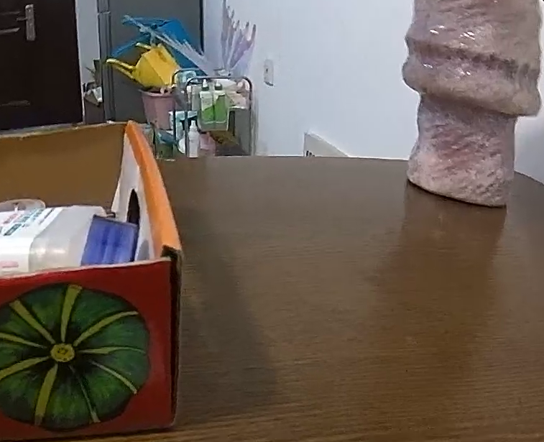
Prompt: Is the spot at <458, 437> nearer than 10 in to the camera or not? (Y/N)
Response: Y.

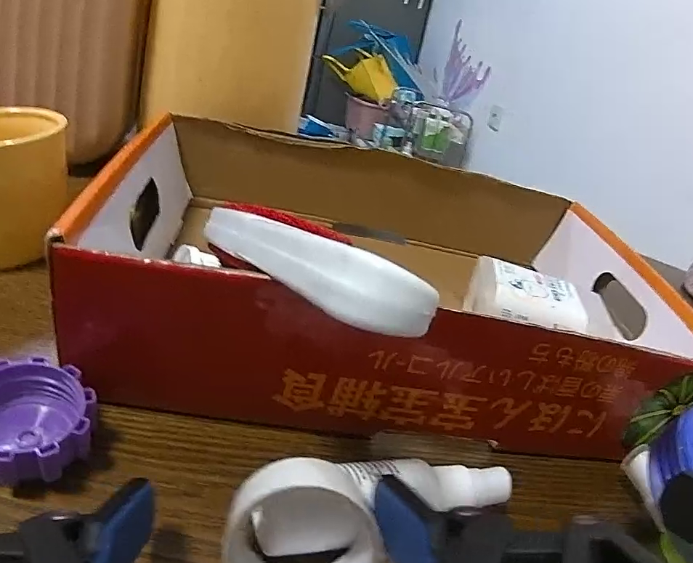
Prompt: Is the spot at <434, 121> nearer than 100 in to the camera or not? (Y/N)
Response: Y.

